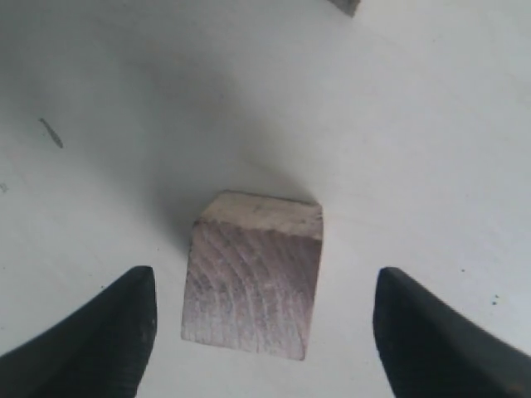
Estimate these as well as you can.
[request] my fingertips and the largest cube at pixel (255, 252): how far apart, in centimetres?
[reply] 1.2 centimetres
